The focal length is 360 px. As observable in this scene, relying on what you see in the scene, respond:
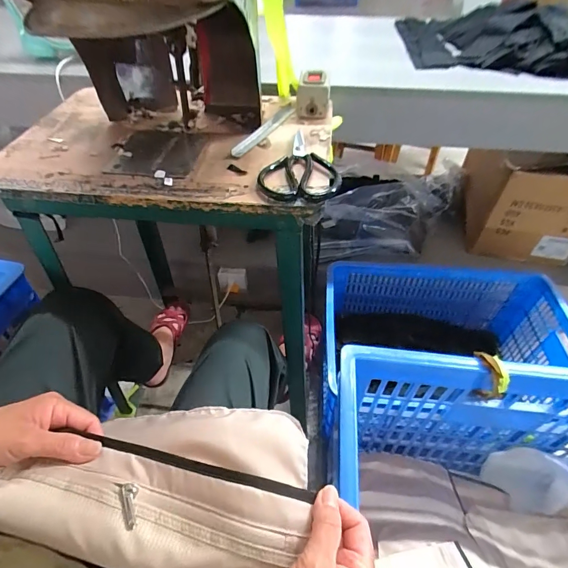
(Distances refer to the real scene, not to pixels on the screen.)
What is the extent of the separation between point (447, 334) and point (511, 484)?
1.505 ft

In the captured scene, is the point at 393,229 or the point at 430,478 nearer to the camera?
the point at 430,478

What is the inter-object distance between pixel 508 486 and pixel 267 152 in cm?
93.4

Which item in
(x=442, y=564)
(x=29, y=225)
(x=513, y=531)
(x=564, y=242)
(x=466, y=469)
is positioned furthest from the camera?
(x=564, y=242)

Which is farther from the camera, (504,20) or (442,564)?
(504,20)

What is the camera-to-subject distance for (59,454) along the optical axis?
325 mm

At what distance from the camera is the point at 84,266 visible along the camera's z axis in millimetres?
1171

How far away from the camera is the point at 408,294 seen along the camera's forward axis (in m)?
1.060

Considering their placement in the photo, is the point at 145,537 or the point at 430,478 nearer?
the point at 145,537

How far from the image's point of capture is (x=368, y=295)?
42.39 inches

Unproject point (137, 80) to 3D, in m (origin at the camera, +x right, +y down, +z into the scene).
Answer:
(-0.171, -0.238, 0.422)

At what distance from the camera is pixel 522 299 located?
3.335ft

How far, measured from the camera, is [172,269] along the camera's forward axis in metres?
1.141

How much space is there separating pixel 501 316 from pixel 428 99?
697 millimetres

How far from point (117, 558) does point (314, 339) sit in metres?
0.706

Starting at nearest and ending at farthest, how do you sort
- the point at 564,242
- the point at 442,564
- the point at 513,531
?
the point at 442,564
the point at 513,531
the point at 564,242

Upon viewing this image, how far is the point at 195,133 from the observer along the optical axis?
1.922 feet

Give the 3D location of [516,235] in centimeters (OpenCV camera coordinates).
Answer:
(69.5, -14.4, 108.1)

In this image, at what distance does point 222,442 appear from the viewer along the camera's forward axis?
1.269ft

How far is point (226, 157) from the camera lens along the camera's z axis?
52.0cm

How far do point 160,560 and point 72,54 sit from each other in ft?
3.022

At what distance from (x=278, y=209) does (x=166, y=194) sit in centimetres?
14.5

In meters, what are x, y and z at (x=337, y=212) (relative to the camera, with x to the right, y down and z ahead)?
(0.156, -0.211, 1.063)
